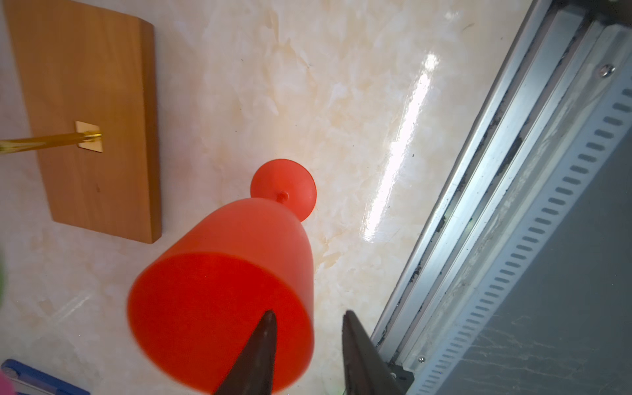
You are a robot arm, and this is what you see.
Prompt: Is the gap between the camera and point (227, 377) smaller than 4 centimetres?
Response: no

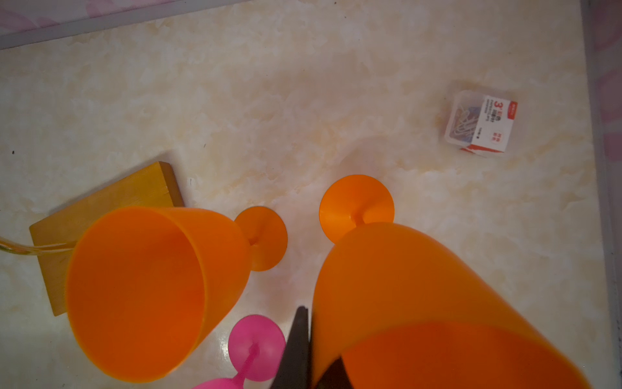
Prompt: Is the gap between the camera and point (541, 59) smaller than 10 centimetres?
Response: no

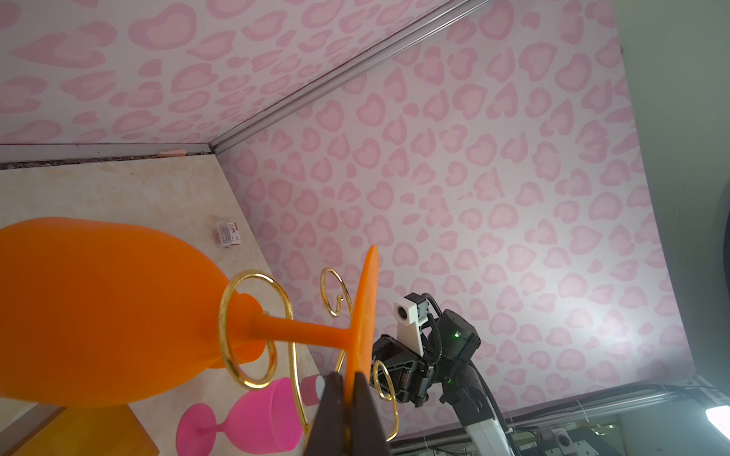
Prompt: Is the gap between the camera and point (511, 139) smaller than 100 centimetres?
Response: yes

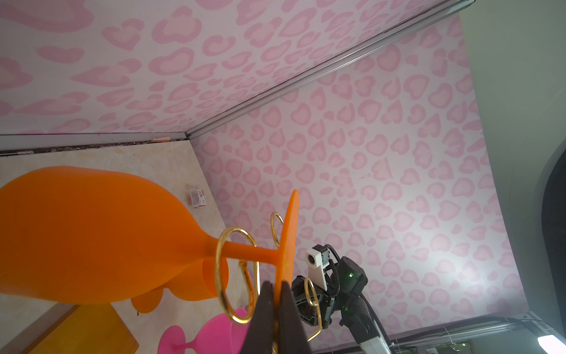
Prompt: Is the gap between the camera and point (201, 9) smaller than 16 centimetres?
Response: no

